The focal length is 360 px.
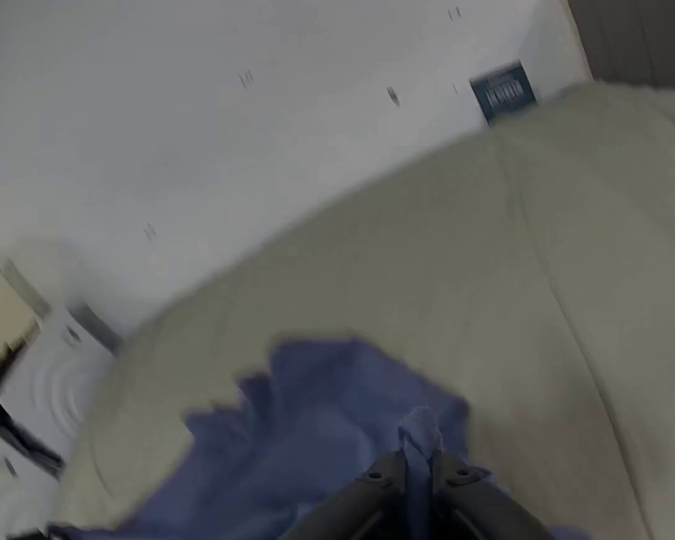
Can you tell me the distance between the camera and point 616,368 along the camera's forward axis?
0.765ft

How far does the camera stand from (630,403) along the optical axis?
0.670 ft

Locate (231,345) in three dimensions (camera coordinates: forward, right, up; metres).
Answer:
(0.705, -0.222, -0.148)

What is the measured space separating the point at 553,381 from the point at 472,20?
1.01m

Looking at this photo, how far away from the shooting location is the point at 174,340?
965 mm

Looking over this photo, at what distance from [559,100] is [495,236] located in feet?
2.03

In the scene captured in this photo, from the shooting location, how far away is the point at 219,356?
0.70 metres

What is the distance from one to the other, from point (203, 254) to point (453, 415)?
1.20 meters

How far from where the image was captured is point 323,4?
84.1 cm

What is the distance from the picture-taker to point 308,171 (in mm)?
1119

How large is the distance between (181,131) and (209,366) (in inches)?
30.89

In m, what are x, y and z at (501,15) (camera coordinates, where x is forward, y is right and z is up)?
(0.793, 0.421, 0.763)

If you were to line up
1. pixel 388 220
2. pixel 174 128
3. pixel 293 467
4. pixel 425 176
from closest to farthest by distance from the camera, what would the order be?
pixel 293 467 → pixel 388 220 → pixel 425 176 → pixel 174 128

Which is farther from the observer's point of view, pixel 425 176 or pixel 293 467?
pixel 425 176

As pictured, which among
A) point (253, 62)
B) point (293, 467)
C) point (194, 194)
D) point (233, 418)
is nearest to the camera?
point (293, 467)

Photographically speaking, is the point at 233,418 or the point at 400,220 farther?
the point at 400,220

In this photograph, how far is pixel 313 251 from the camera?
831mm

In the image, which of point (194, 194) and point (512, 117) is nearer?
point (512, 117)

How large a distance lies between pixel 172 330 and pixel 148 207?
0.48 m

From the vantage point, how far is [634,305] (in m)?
0.26

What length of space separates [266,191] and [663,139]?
107.7 centimetres

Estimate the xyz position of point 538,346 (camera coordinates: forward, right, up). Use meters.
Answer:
(0.302, 0.195, -0.074)

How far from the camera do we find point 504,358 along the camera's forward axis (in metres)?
0.32
